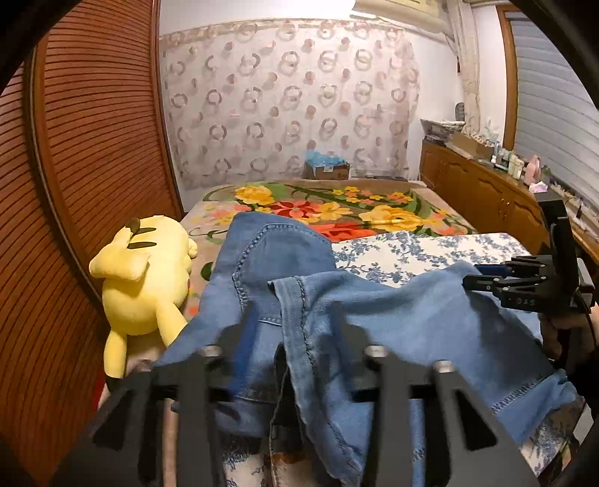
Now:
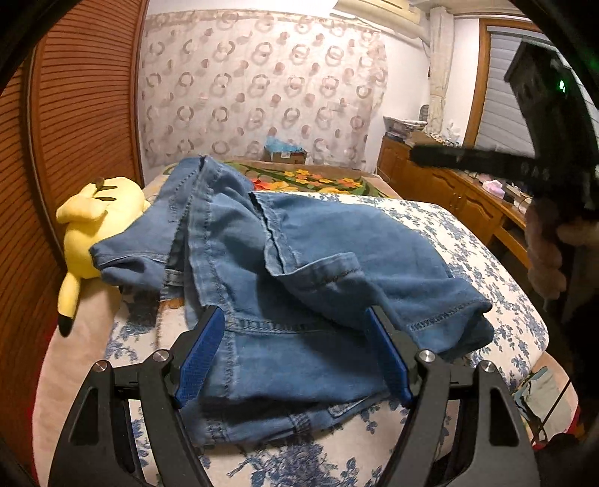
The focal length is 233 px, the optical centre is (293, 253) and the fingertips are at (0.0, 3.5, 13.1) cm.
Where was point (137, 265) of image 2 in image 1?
[232, 412]
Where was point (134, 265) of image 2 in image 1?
[229, 411]
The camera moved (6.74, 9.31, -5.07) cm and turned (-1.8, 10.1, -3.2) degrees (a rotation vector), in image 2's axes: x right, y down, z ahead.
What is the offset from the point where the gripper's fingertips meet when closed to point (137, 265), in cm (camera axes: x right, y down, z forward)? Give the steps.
In image 1: (232, 412)
Lens distortion: too large to triangulate
Depth by eye: about 17.8 cm
Right of the camera: about -14.2 cm
Down from the camera: about 1.1 cm
From the fingertips = (right, down, depth) - fingertips = (-14.2, 1.1, 17.8) - (0.0, 3.5, 13.1) = (-14.2, -2.4, 4.7) cm
Would closing now pinch that exact spot? no
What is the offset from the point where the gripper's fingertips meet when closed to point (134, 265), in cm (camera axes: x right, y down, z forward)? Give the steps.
In image 1: (229, 411)
Lens distortion: too large to triangulate
Depth by eye: about 17.9 cm
Right of the camera: about -14.7 cm
Down from the camera: about 1.1 cm
From the fingertips = (right, down, depth) - fingertips = (-14.7, 1.1, 17.9) - (0.0, 3.5, 13.1) = (-14.7, -2.4, 4.8) cm
Would closing now pinch that exact spot? no
